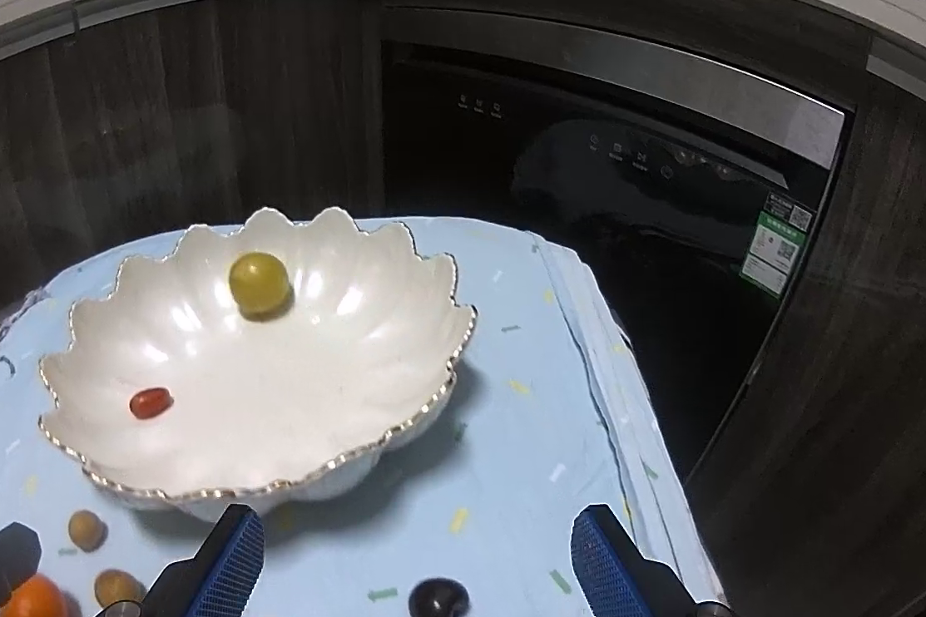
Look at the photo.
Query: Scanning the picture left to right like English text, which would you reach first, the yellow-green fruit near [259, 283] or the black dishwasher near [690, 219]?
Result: The yellow-green fruit
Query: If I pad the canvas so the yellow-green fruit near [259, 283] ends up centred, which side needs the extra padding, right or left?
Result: Left
